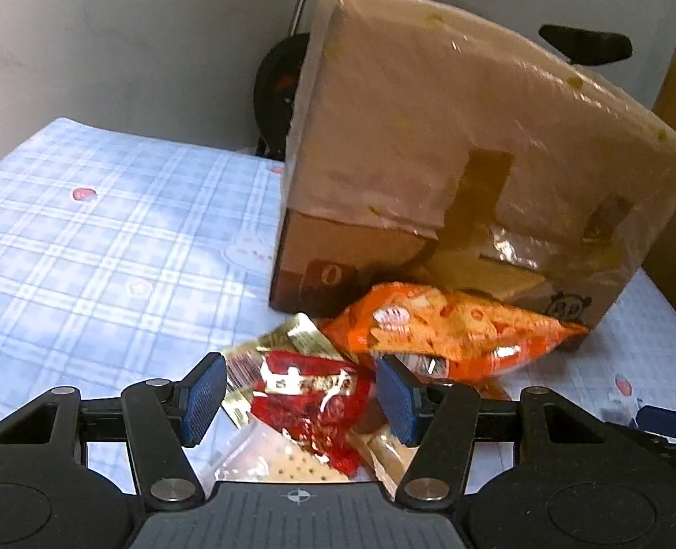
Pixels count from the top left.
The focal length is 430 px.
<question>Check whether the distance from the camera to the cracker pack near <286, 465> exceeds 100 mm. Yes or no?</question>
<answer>Yes</answer>
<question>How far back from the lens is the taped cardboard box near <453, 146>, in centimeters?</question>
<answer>Around 23.1 cm.</answer>
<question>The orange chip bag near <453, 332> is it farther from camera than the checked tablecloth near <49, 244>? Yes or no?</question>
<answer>No</answer>
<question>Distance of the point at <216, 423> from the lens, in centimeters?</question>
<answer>Approximately 23.2 cm.</answer>
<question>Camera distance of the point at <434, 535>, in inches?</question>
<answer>2.0 in or so.</answer>
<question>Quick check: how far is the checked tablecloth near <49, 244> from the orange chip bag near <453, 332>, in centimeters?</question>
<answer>Somewhere around 31.2 cm.</answer>
